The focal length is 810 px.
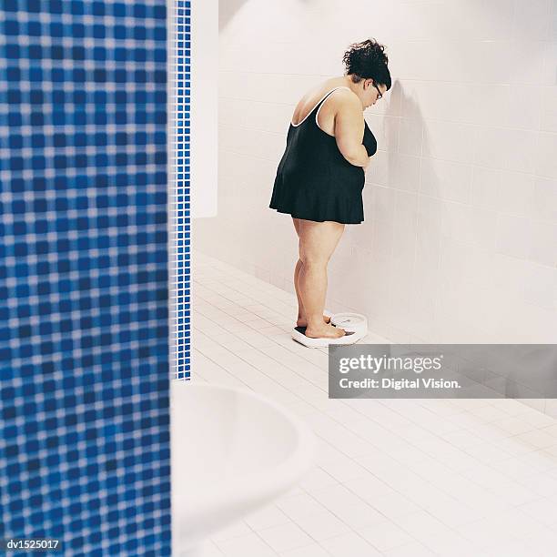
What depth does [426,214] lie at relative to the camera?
4379 mm

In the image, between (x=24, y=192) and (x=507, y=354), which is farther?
(x=507, y=354)

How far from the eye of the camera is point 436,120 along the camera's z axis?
4.22 m

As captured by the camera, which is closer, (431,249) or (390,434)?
(390,434)

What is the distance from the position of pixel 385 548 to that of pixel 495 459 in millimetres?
879

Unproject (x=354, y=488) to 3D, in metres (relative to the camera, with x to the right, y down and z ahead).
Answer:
(0.29, 0.80, 3.08)

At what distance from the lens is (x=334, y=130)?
14.3 feet

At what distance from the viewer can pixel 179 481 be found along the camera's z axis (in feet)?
5.27

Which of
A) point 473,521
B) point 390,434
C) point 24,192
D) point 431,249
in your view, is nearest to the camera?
point 24,192

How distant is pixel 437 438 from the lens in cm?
355

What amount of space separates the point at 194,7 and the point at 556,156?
6.29ft

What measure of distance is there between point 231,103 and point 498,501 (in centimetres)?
400

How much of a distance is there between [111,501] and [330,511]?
2079 millimetres

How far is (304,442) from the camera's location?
148cm

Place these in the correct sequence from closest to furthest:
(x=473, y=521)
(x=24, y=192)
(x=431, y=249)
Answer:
(x=24, y=192), (x=473, y=521), (x=431, y=249)

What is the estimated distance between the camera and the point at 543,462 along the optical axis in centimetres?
333

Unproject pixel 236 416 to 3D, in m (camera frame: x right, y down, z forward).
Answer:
(-0.09, 0.28, 1.64)

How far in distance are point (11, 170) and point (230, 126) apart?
549 centimetres

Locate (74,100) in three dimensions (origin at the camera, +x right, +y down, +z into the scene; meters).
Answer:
(-0.21, -0.18, 0.83)

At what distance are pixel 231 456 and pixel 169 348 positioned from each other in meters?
0.73

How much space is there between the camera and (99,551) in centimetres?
96

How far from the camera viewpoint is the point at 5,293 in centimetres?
86
